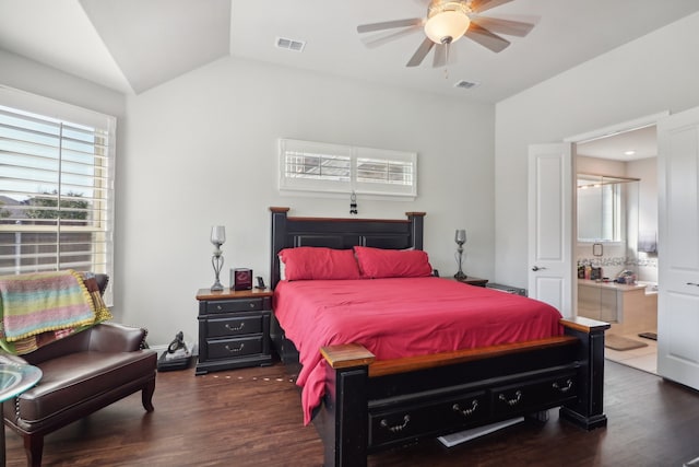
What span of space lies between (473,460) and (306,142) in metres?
3.35

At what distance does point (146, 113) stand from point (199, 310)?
6.74 ft

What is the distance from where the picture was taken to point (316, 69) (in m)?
4.01

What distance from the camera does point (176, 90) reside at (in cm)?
353

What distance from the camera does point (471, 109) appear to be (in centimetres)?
488

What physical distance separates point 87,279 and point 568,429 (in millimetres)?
3504

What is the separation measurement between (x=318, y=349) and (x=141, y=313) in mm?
2477

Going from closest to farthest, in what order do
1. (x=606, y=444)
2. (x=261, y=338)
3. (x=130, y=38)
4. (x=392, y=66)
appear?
1. (x=606, y=444)
2. (x=130, y=38)
3. (x=261, y=338)
4. (x=392, y=66)

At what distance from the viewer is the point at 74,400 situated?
1904mm

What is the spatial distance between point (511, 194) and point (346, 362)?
161 inches

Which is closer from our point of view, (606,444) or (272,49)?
(606,444)

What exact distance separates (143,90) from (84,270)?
1835 millimetres

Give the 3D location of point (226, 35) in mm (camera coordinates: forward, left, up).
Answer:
(3311, 1199, 1929)

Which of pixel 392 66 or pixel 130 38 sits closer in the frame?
pixel 130 38

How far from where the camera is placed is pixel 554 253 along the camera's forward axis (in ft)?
13.1

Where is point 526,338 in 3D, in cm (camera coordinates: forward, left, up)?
(218, -114, -67)

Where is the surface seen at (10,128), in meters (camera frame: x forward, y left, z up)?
(2.61, 2.61, 0.81)

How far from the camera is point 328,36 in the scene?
333 centimetres

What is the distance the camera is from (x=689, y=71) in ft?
9.68

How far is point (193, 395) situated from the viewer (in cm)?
267

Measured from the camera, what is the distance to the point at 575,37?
130 inches

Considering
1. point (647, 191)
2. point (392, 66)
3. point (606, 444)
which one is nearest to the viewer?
point (606, 444)

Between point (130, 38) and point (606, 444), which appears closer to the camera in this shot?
point (606, 444)
